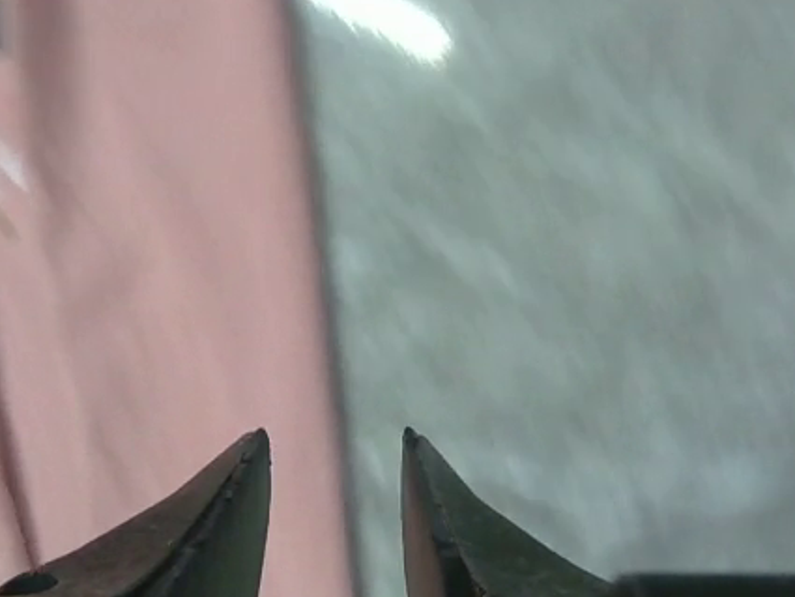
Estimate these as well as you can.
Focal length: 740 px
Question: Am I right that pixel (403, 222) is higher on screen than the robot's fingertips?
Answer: Yes.

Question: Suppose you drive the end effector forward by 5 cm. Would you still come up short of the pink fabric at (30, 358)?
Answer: yes

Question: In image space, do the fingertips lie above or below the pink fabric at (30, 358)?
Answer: In the image, the fingertips are below the pink fabric at (30, 358).

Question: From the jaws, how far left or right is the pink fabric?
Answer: About 12.5 cm left, I think.

